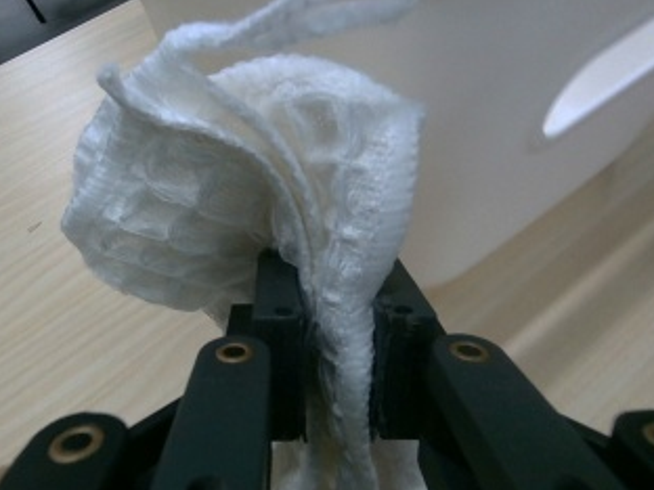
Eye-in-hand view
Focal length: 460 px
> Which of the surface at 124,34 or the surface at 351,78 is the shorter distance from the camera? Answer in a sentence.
The nearer to the camera, of the surface at 124,34 and the surface at 351,78, is the surface at 351,78.
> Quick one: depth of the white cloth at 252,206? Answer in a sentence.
Seen from the camera, the white cloth at 252,206 lies at a depth of 94 mm.
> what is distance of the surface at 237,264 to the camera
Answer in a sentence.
In camera coordinates, the surface at 237,264 has a depth of 103 mm.
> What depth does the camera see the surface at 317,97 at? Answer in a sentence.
The camera sees the surface at 317,97 at a depth of 86 mm.
